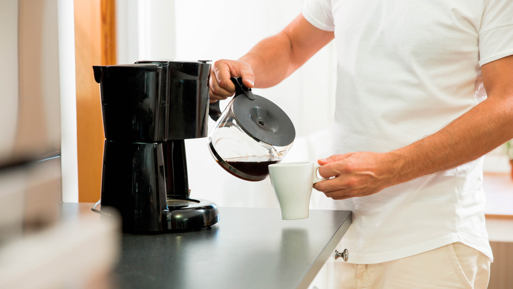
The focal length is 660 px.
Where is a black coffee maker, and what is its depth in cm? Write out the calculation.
Location: (153, 142)
Edges: (151, 62), (156, 230)
Size in the image = √((156 − 151)² + (230 − 62)²) = 168 px
Real size ≈ 29.9 cm
Depth = focal length × real size ÷ size in the image = 660 × 29.9 ÷ 168 = 117.5 cm
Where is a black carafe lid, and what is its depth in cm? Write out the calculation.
Location: (261, 116)
Edges: (231, 79), (290, 143)
Size in the image = √((290 − 231)² + (143 − 79)²) = 87 px
Real size ≈ 15.8 cm
Depth = focal length × real size ÷ size in the image = 660 × 15.8 ÷ 87 = 119.9 cm
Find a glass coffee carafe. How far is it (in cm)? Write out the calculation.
Location: (249, 134)
Edges: (241, 78), (255, 180)
Size in the image = √((255 − 241)² + (180 − 78)²) = 103 px
Real size ≈ 18.8 cm
Depth = focal length × real size ÷ size in the image = 660 × 18.8 ÷ 103 = 120.5 cm
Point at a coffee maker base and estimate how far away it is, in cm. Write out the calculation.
Location: (171, 216)
Edges: (92, 210), (218, 214)
Size in the image = √((218 − 92)² + (214 − 210)²) = 126 px
Real size ≈ 22.9 cm
Depth = focal length × real size ÷ size in the image = 660 × 22.9 ÷ 126 = 120.0 cm
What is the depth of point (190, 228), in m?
1.20
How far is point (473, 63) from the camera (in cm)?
136.7
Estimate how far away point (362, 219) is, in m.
1.42
